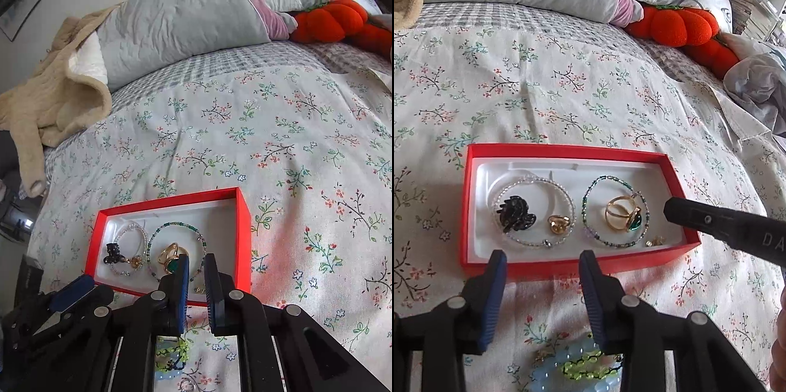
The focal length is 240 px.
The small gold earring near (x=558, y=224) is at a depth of 0.17 m.
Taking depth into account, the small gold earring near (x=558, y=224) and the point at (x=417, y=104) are 0.25 m apart.
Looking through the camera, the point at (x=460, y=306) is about 0.07 m away.
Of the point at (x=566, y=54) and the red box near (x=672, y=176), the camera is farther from the point at (x=566, y=54).
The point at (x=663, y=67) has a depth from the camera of 0.57 m.
